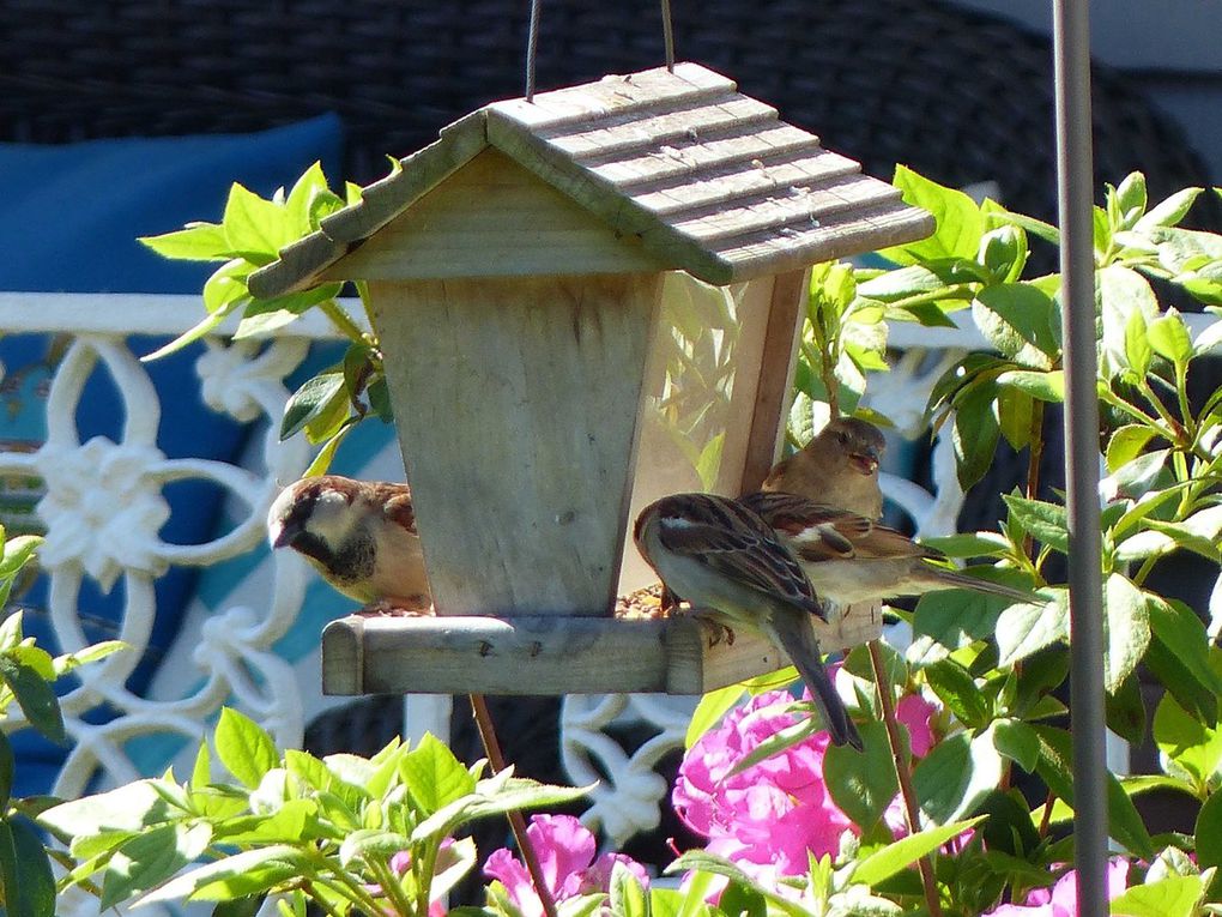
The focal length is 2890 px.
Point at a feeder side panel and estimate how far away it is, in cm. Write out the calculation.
Location: (518, 433)
Endpoints: (508, 279), (528, 614)
Size in the image = √((528 - 508)² + (614 - 279)²) = 336 px
Actual size ≈ 14.4 cm
Distance = focal length × actual size / size in the image = 2890 × 14.4 / 336 = 123.9 cm
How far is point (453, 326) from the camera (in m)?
1.244
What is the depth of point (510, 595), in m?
1.256
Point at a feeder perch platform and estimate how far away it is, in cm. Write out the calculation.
Location: (557, 653)
Endpoints: (322, 658), (879, 633)
Size in the image = √((879 - 322)² + (658 - 633)²) = 558 px
Actual size ≈ 23.3 cm
Distance = focal length × actual size / size in the image = 2890 × 23.3 / 558 = 120.7 cm
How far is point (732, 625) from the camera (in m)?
1.241
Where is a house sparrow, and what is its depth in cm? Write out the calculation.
Location: (859, 554)
Endpoints: (742, 500), (1040, 601)
Size in the image = √((1040 - 742)² + (601 - 500)²) = 315 px
Actual size ≈ 14.3 cm
Distance = focal length × actual size / size in the image = 2890 × 14.3 / 315 = 131.2 cm
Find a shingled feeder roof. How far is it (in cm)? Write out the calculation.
Location: (652, 181)
Endpoints: (255, 273), (930, 221)
Size in the image = √((930 - 255)² + (273 - 221)²) = 677 px
Actual size ≈ 28.0 cm
Distance = focal length × actual size / size in the image = 2890 × 28.0 / 677 = 119.5 cm
